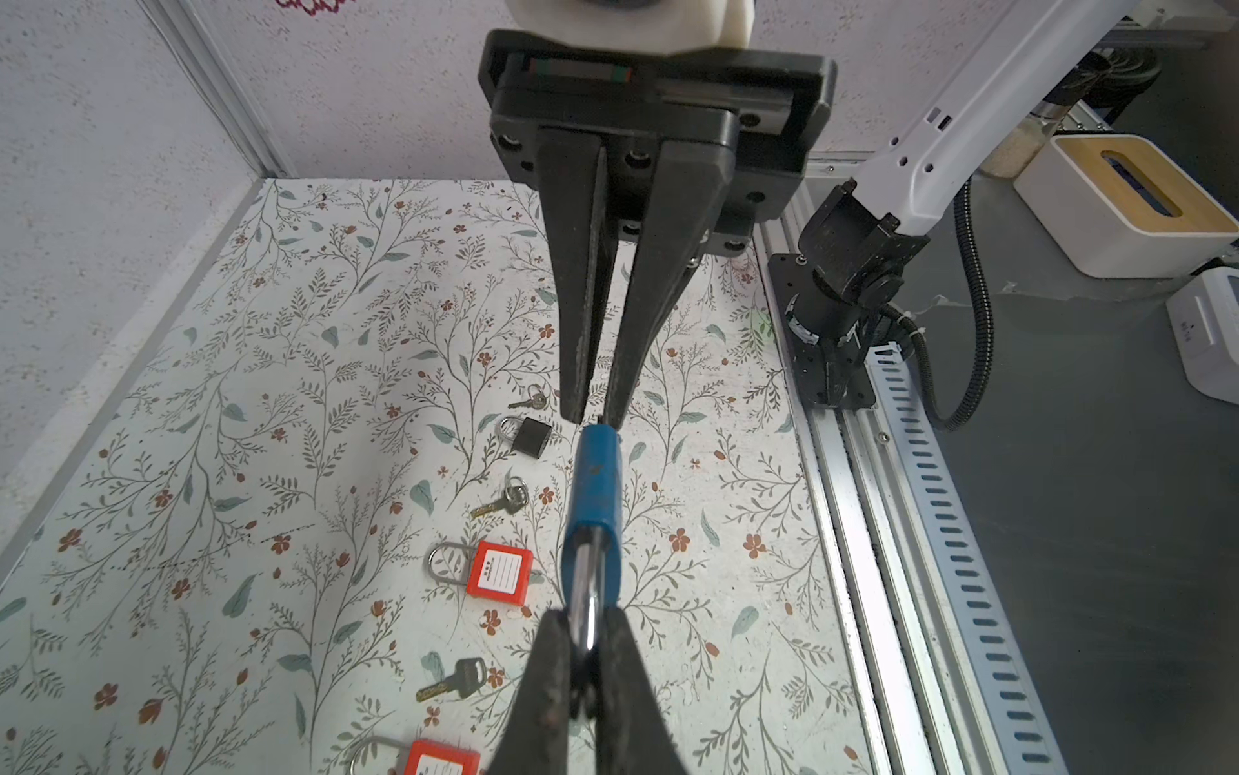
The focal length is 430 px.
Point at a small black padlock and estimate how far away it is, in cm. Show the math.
Location: (523, 431)
Edges: (498, 424), (546, 443)
Size in pixels = sqrt((546 - 498)**2 + (443 - 424)**2) = 52 px
Actual size ~ 5.4 cm
Distance = focal length * actual size / size in pixels = 430 * 5.4 / 52 = 44.7 cm
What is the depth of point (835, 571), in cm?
36.0
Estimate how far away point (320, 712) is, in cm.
32.2
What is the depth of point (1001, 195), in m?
0.59
